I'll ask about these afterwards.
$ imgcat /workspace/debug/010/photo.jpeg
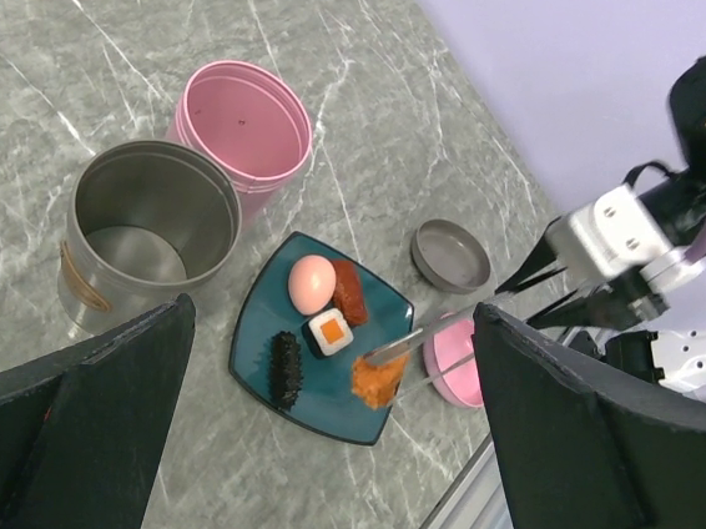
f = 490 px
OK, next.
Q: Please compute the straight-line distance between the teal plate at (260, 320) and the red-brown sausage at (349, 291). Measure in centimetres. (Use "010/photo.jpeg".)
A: 10.2 cm.
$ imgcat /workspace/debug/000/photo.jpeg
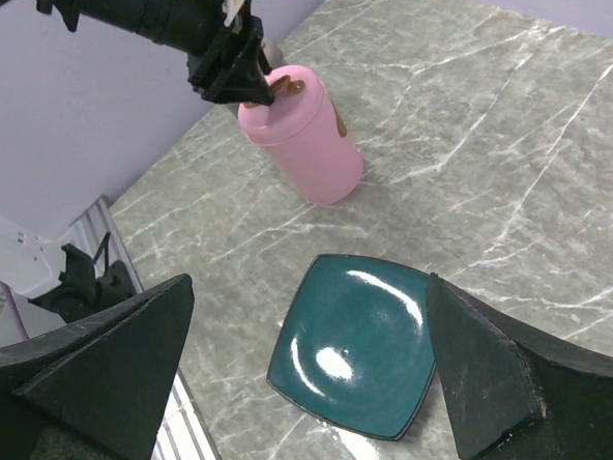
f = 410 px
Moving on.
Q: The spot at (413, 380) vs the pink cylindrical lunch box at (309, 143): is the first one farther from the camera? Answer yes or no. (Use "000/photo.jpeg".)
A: No.
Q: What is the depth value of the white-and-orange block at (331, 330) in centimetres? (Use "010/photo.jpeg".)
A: 49.0 cm.
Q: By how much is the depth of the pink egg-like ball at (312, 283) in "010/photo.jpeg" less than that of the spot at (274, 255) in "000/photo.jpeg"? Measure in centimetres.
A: 9.9 cm.
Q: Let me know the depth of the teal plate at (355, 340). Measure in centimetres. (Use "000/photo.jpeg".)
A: 45.3 cm.
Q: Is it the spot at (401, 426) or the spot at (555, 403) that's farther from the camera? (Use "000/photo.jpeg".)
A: The spot at (401, 426).
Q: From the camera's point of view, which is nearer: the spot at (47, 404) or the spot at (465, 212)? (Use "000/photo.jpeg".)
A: The spot at (47, 404).
